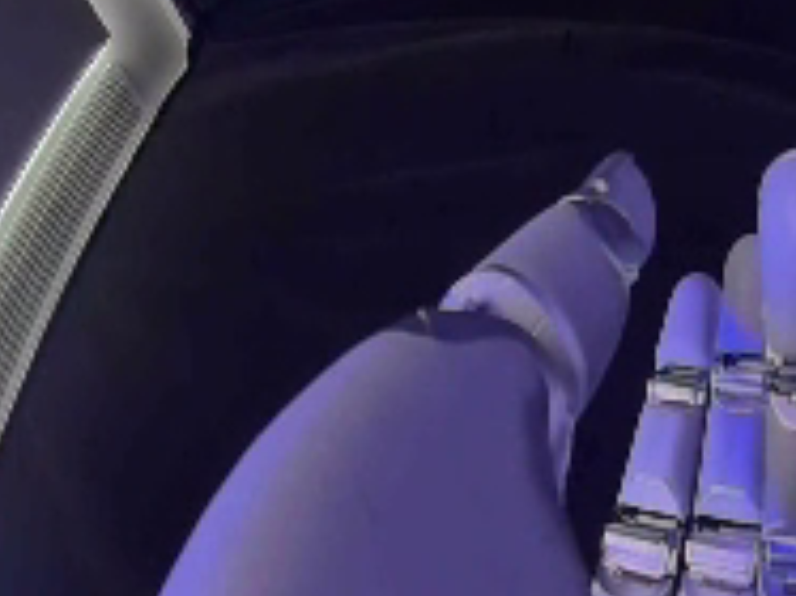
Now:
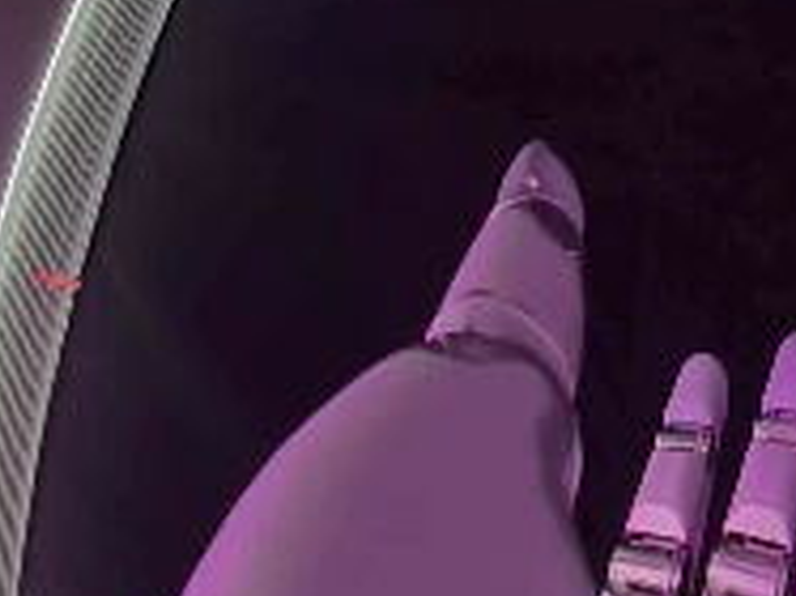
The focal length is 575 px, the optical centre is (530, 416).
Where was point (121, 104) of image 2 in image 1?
[58, 274]
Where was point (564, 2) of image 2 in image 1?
[483, 228]
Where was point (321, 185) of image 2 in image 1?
[247, 384]
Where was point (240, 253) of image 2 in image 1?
[163, 441]
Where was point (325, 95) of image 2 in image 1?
[256, 298]
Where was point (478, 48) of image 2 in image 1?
[403, 267]
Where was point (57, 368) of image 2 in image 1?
out of view
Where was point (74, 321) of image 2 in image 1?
out of view
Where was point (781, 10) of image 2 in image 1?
[679, 235]
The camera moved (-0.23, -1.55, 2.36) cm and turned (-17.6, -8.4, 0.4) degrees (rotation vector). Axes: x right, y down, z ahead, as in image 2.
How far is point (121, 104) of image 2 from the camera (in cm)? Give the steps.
Match in image 1: (58, 274)
Lens distortion: too large to triangulate
Estimated depth ~ 121.7 cm
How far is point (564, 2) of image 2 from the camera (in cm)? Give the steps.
Match in image 1: (483, 228)
Lens distortion: too large to triangulate
Estimated depth ~ 67.9 cm
